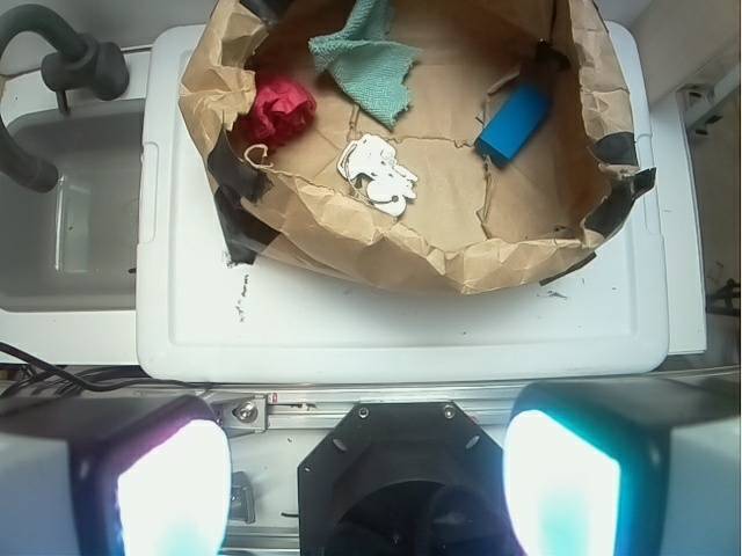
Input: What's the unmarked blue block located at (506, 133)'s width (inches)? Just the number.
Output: 1.2
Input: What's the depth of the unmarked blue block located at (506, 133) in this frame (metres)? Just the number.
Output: 0.279
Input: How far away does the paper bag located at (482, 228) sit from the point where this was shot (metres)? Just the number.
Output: 0.292
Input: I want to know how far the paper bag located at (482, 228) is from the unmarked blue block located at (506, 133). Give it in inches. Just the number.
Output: 2.8
